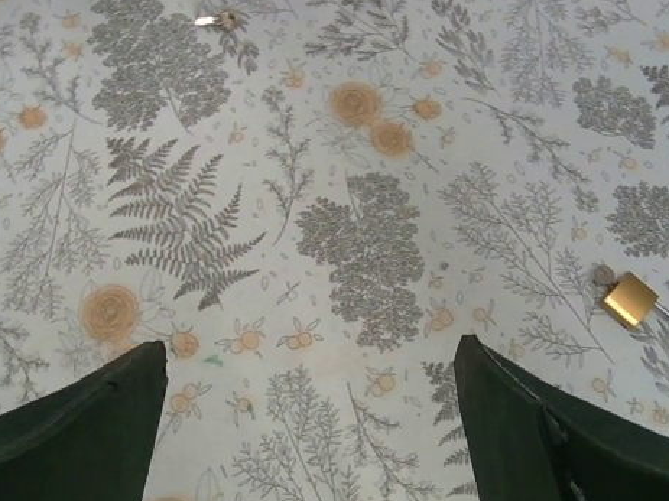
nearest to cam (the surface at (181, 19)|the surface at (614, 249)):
The surface at (614, 249)
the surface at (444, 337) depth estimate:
38.0 centimeters
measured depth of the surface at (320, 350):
37.5 centimeters
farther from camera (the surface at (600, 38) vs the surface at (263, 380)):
The surface at (600, 38)
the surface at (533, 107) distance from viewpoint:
44.5 centimeters
